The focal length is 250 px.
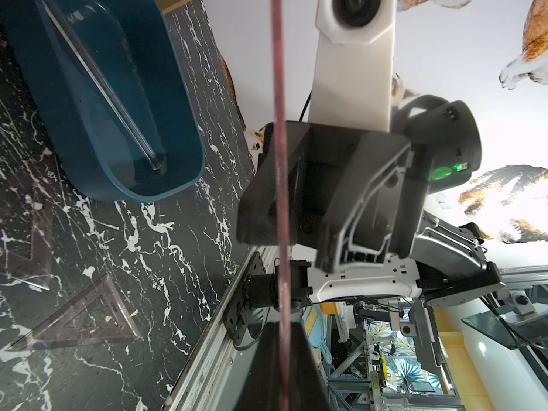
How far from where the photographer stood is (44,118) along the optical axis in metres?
0.230

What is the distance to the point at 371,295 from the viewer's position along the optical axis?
46.8 centimetres

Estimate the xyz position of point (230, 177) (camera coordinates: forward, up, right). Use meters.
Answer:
(0.565, 0.061, -0.099)

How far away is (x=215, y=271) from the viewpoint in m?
0.455

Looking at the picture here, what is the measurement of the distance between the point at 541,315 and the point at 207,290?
31.51 inches

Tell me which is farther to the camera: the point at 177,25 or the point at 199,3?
the point at 199,3

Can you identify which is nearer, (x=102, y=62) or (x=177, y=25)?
(x=102, y=62)

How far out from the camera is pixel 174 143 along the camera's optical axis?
36.2 cm

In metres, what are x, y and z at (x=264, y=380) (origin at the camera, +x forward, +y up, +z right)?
(0.066, -0.042, -0.002)

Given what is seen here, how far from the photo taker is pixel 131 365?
0.286 metres

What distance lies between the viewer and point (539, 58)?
1.624 feet

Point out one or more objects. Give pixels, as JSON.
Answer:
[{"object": "clear ruler", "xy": [103, 90]}, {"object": "long pink-tinted straight ruler", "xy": [278, 74]}]

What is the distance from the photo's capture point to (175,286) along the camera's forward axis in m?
0.363

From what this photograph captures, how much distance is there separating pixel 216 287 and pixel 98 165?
0.295 meters

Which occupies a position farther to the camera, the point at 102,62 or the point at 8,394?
the point at 102,62

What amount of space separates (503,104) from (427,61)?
197 millimetres

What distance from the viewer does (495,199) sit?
616mm

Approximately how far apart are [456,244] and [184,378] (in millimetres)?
422
